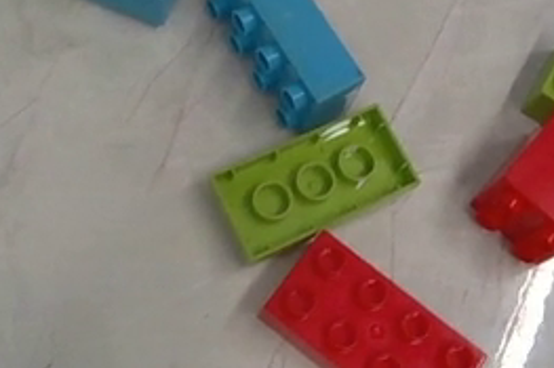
- Cropping slivers off the image's lower edge, which object is lost sooner, the small green brick at x=340, y=169 or the small turquoise-blue studded plastic brick at x=306, y=68? Answer in JSON.
- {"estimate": "the small green brick"}
- Suppose the image is a map with north at the top. Is the small turquoise-blue studded plastic brick at x=306, y=68 north of the small green brick at x=340, y=169? Answer in JSON.
- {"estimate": "yes"}
